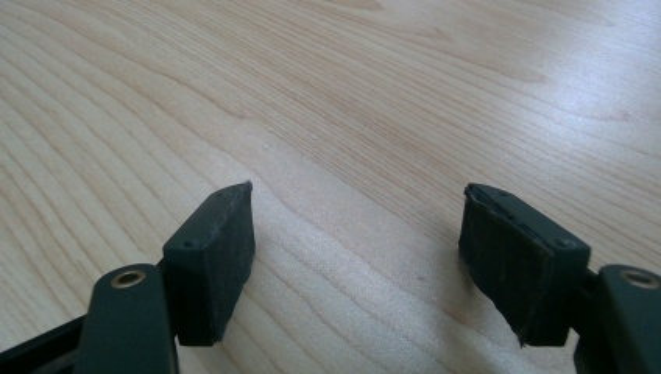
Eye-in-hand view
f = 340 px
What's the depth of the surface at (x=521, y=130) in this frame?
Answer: about 131 millimeters
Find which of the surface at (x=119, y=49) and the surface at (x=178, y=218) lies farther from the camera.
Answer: the surface at (x=119, y=49)
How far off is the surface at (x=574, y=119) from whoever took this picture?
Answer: about 134 millimeters
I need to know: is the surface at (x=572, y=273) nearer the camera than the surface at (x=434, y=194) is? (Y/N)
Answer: Y
